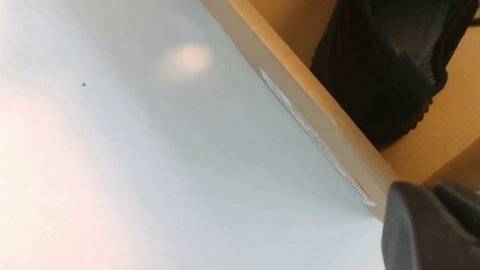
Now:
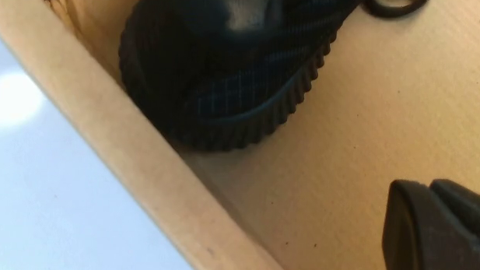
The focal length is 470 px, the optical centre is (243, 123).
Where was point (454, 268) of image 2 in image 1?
on the gripper
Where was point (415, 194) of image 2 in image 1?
on the gripper
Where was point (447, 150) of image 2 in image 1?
[465, 54]
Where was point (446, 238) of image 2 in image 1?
on the gripper
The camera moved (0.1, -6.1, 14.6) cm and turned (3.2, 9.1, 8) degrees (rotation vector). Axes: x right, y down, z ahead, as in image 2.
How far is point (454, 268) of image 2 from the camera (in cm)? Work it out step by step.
In image 1: it moves with the camera, so can't triangulate
Estimated depth ~ 7.6 cm
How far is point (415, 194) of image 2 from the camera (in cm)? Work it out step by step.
In image 1: it moves with the camera, so can't triangulate
Estimated depth ~ 10.4 cm
